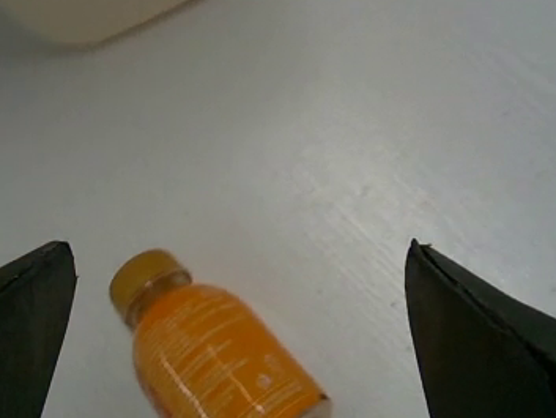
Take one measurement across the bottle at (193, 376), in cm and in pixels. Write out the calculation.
Physical span ≈ 6.0 cm
Edges: (154, 406), (264, 324)
Apparent span = √((264 - 154)² + (406 - 324)²) = 137 px
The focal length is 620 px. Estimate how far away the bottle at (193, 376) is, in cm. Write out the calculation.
Distance from the camera = focal length · physical span / apparent span = 620 · 6.0 / 137 = 27.2 cm
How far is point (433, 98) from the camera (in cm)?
34.9
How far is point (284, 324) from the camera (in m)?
0.33
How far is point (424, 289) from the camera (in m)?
0.13
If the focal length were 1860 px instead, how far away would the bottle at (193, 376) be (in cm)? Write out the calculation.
Distance from the camera = focal length · physical span / apparent span = 1860 · 6.0 / 137 = 81.5 cm
